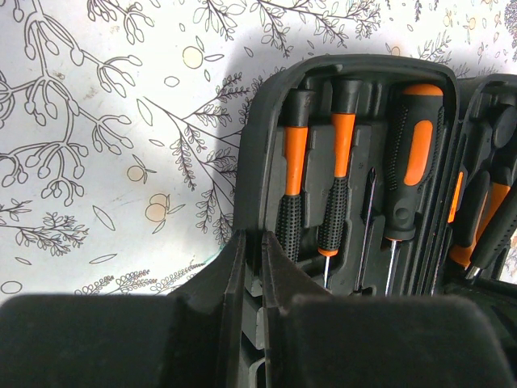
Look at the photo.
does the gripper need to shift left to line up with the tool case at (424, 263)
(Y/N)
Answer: N
